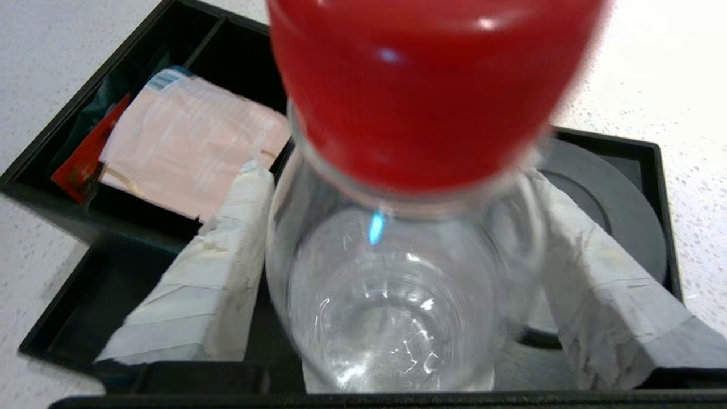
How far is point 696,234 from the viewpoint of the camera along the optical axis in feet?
0.777

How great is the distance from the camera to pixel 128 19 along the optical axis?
37.5cm

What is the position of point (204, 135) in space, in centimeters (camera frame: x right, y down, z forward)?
(-7.6, -3.3, 17.3)

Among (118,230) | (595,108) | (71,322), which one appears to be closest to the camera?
(118,230)

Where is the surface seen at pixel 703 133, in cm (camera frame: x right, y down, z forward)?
(26.1, -5.6, 27.8)

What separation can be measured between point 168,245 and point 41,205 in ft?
0.204

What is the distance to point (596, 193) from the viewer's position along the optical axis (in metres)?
0.225

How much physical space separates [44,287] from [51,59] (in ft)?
0.796

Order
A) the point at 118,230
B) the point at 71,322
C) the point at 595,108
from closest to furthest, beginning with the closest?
the point at 118,230, the point at 71,322, the point at 595,108

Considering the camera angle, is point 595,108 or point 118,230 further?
point 595,108

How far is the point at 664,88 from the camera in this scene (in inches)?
11.94

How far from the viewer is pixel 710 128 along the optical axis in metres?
0.280

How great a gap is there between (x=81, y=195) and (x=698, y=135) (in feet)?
1.345

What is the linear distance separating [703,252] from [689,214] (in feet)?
0.091

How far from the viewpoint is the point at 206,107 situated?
0.179 m

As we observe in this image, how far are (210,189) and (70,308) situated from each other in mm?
141

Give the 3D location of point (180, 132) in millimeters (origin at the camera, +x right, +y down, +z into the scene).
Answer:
(-86, -34, 170)

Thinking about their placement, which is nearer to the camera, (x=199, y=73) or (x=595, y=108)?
(x=199, y=73)

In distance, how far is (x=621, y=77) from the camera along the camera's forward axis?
311 millimetres

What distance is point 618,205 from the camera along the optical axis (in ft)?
0.727

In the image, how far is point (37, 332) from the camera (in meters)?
0.207

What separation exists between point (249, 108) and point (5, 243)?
0.206 m
